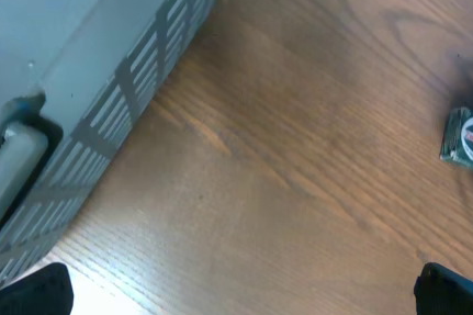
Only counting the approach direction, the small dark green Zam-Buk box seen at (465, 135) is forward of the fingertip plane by 31.0cm.
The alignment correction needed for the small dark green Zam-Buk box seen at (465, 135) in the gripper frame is 26.0cm to the right and 8.4cm down.
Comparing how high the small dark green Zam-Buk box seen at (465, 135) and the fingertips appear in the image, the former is higher.
